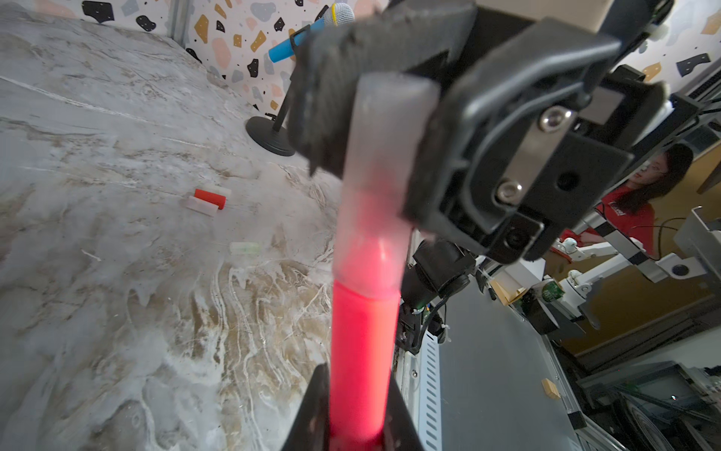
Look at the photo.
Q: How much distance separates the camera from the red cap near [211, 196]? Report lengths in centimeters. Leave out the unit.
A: 34.8
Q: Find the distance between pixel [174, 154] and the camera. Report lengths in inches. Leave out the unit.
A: 15.0
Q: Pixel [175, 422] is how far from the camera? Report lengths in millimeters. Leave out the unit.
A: 201
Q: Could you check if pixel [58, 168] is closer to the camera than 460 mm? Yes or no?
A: yes
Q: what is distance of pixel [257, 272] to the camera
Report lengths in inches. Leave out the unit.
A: 13.1
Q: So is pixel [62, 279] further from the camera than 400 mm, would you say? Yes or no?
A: no
